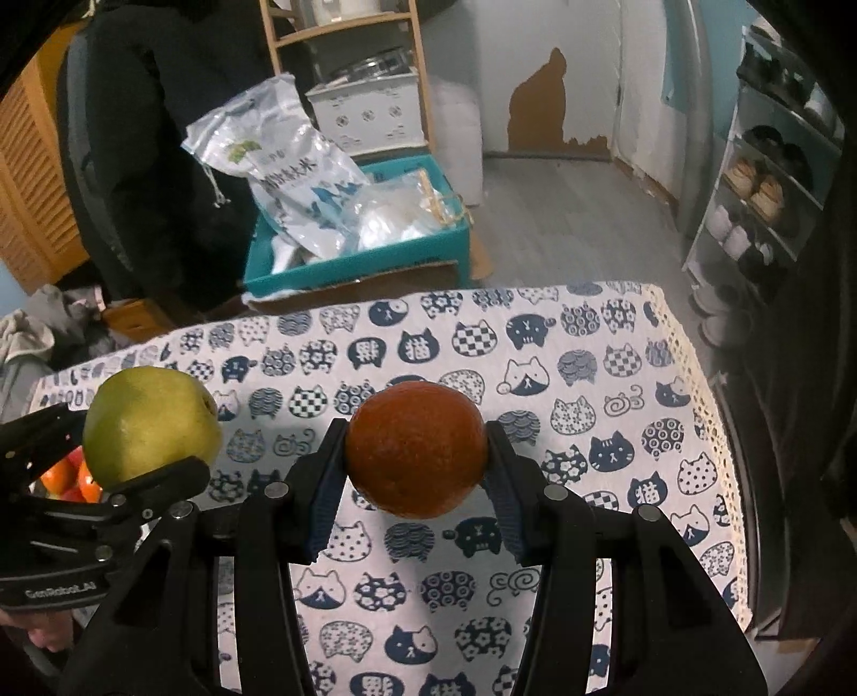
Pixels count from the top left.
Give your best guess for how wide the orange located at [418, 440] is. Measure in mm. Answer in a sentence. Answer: For the orange located at [418, 440], the width is 45 mm.
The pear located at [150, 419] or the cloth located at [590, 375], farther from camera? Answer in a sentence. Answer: Out of the pear located at [150, 419] and the cloth located at [590, 375], the one further from the camera is the cloth.
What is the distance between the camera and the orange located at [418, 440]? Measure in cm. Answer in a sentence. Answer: The orange located at [418, 440] sits 9 cm from the camera.
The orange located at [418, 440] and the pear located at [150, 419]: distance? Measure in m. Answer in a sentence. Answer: The estimated distance from the pear located at [150, 419] to the orange located at [418, 440] is 0.11 m.
